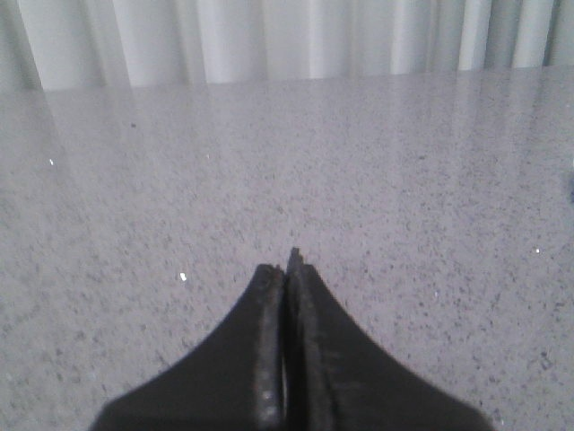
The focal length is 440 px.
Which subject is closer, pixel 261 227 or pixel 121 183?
pixel 261 227

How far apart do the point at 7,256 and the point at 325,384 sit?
0.32m

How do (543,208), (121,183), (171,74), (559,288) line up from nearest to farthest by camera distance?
(559,288) → (543,208) → (121,183) → (171,74)

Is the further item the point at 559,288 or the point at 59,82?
the point at 59,82

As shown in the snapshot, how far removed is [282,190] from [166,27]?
0.47 m

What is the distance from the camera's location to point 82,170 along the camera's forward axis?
446mm

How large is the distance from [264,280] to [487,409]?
13.8 cm

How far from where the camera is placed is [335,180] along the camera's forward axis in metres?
0.39

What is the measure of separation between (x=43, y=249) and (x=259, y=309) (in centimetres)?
28.4

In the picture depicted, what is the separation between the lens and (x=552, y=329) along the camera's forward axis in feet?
0.73

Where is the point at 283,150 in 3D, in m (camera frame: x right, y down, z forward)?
(-0.004, -0.047, 0.458)

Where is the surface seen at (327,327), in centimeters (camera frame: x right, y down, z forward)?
(0.8, 2.5, 8.5)

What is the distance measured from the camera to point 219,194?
0.38 meters

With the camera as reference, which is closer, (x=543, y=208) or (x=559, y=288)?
(x=559, y=288)

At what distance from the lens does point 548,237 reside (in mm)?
293

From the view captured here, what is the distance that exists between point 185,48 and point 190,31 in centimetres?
3.1

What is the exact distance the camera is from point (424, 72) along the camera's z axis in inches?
28.48

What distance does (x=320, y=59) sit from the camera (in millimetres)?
714

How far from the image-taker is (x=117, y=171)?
1.436ft

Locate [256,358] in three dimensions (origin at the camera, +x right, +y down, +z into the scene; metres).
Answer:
(-0.005, 0.026, 0.072)

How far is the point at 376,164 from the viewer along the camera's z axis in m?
0.41

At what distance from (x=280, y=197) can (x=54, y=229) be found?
0.585 feet

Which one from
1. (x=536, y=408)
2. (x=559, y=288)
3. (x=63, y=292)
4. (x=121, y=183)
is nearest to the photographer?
(x=536, y=408)
